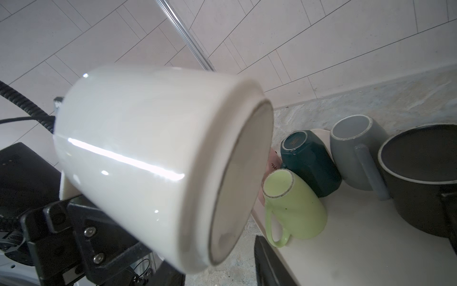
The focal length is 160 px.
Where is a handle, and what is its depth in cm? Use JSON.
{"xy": [362, 153], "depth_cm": 22.6}
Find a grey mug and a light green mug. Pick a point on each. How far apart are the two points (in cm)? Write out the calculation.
Grey mug: at (357, 135), depth ≈ 22.8 cm
Light green mug: at (292, 201), depth ≈ 24.7 cm
Offset across the image ≈ 12.6 cm
Depth offset = 24.7 - 22.8 = 1.9 cm
Total distance = √(offset across the image² + depth offset²) = √(12.6² + 1.9²) = 12.7 cm
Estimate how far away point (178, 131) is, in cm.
4.6
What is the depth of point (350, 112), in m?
0.406
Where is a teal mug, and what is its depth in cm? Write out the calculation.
Location: (305, 157)
Edge pixels: (284, 139), (339, 184)
Apparent size = √((339 - 284)² + (184 - 139)²) = 71 px
Physical size ≈ 12.9 cm
Depth = focal length · physical size / apparent size = 160 · 12.9 / 71 = 29.1 cm
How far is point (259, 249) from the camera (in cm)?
8.1
